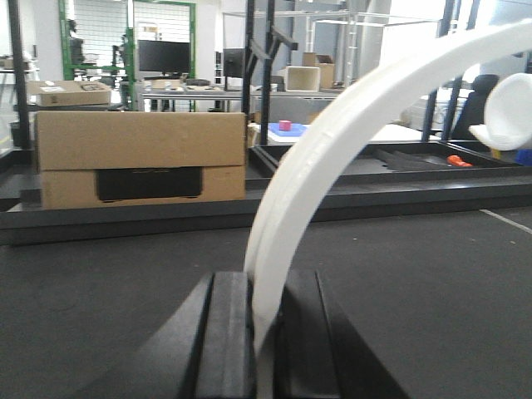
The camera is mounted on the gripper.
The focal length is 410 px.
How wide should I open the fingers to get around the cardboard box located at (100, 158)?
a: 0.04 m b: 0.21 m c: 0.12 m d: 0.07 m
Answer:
b
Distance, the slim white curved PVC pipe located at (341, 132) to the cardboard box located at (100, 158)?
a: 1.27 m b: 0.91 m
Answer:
b
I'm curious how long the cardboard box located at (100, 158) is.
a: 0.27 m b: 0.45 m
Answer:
b
